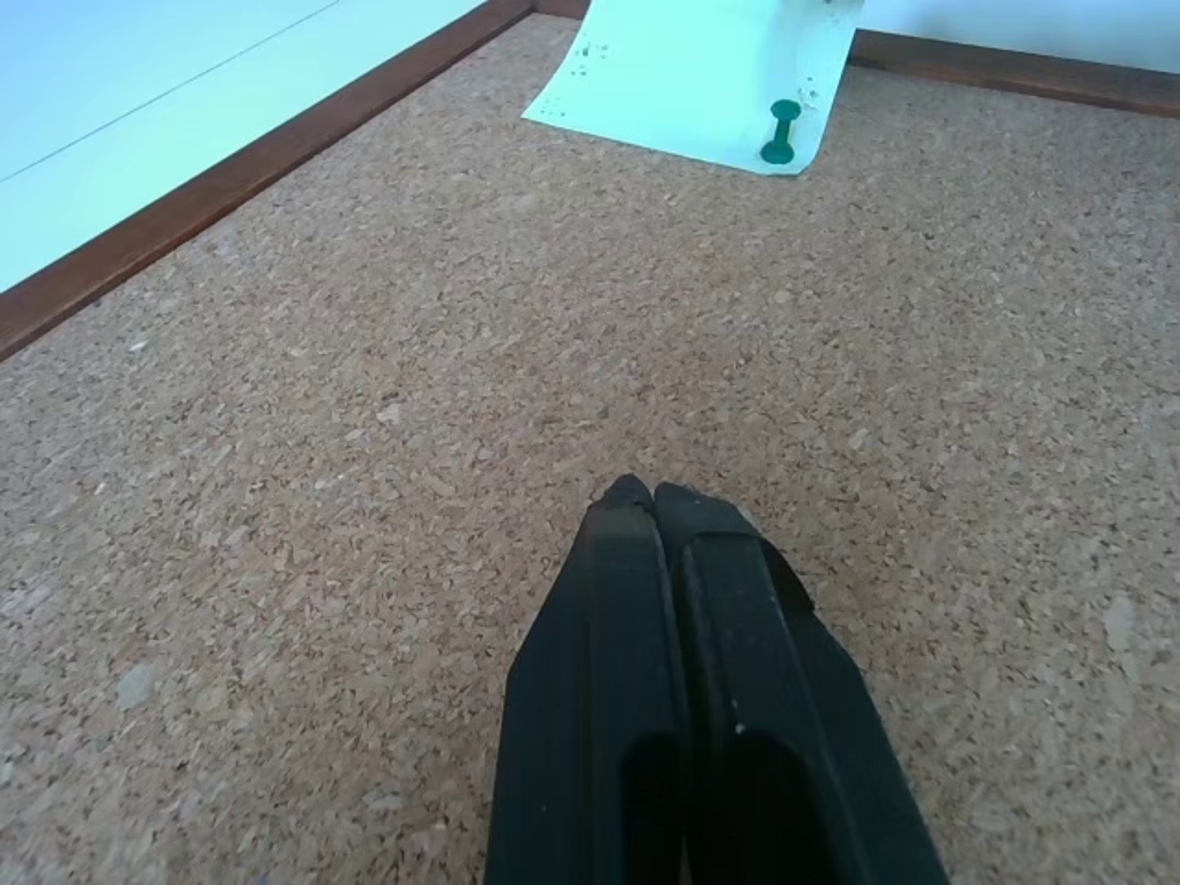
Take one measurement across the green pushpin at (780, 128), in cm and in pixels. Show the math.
True size ≈ 1.4 cm
Endpoints: (775, 162), (785, 101)
Size in the image = √((785 - 775)² + (162 - 101)²) = 62 px
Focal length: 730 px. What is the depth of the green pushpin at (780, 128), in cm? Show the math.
Depth = focal length · true size / size in the image = 730 · 1.4 / 62 = 16.5 cm
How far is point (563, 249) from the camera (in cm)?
15.0
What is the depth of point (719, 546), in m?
0.08
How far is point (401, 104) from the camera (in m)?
0.20
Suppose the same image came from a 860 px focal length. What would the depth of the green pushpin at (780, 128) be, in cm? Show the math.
Depth = focal length · true size / size in the image = 860 · 1.4 / 62 = 19.4 cm
